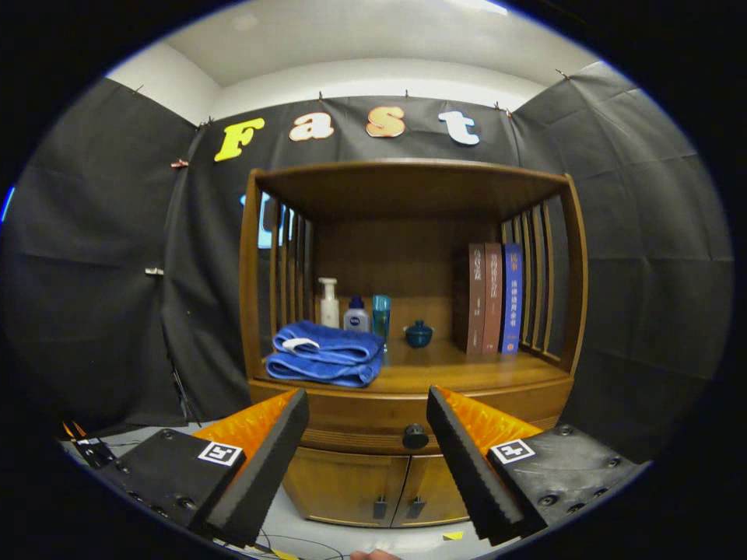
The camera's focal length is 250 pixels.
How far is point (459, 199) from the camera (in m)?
0.477
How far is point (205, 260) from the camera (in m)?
1.000
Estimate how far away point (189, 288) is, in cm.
99.2
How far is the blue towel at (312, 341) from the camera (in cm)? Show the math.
Real size ≈ 16.9 cm
Edge pixels: (276, 334), (378, 354)
Apparent size = √((378 - 276)² + (354 - 334)²) = 104 px
Depth = focal length · real size / apparent size = 250 · 16.9 / 104 = 40.6 cm
